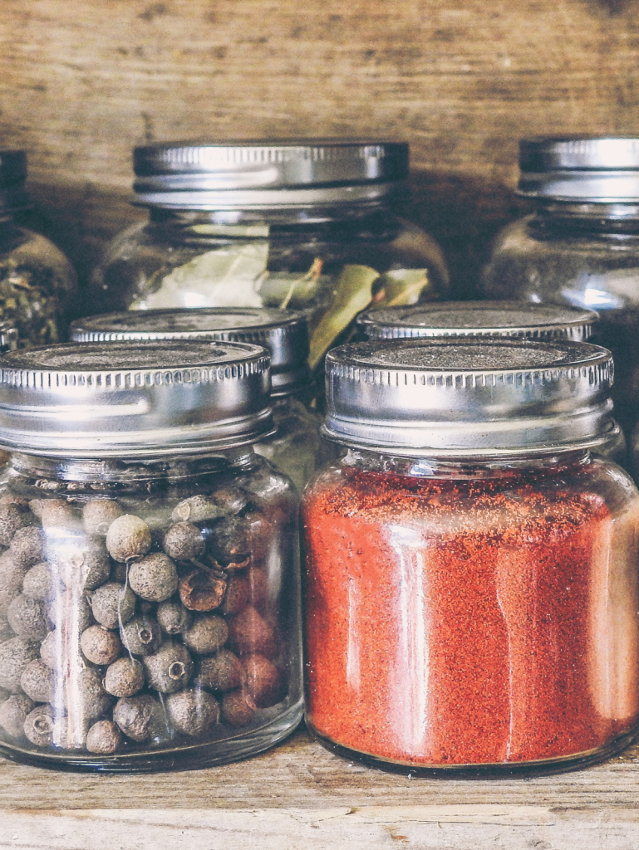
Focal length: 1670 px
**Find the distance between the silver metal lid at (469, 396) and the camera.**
About 28 centimetres

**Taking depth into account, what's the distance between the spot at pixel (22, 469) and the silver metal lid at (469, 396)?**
About 8 centimetres

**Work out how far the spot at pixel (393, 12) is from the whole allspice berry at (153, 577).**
About 19 centimetres

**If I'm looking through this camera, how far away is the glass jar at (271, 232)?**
About 36 centimetres

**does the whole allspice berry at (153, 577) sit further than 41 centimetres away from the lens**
No

